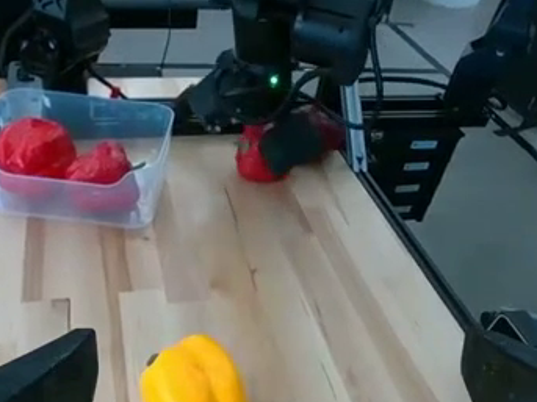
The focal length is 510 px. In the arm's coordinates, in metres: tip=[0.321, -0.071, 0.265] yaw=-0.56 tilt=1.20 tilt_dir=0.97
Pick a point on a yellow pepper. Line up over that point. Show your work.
Yellow pepper: pixel (193, 391)
Spot straight below the gripper: below the image
Error right in the image ≈ -0.019 m
Error up in the image ≈ 0.126 m
Image right, in the arm's axes = (cos(yaw), sin(yaw)) = (cos(-0.56), sin(-0.56)) = (0.847, -0.531)
Image up, in the arm's axes = (-sin(yaw), cos(yaw)) = (0.531, 0.847)
Move = error right × image right + error up × image up = -0.019 × (0.847, -0.531) + 0.126 × (0.531, 0.847) = (0.051, 0.117) m
Goal = tip + move = (0.321, -0.071) + (0.051, 0.117) = (0.372, 0.046) m
Distance to move = √(0.051² + 0.117²) = 0.128 m
Already lined up (within 0.02 m)? 0.128 ≥ 0.02, so no
